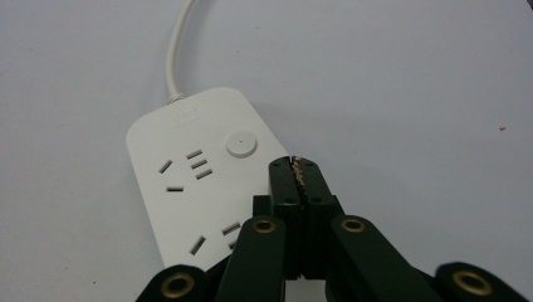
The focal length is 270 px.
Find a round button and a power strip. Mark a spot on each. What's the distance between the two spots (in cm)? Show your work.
Round button: at (241, 145), depth ≈ 10.5 cm
Power strip: at (204, 147), depth ≈ 12.7 cm
Difference in the image plane ≈ 2.0 cm
Depth difference = 12.7 - 10.5 = 2.2 cm
Total distance = √(difference in the image plane² + depth difference²) = √(2.0² + 2.2²) = 3.0 cm
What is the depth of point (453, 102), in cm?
17.9
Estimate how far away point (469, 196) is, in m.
0.143
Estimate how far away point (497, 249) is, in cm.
12.7
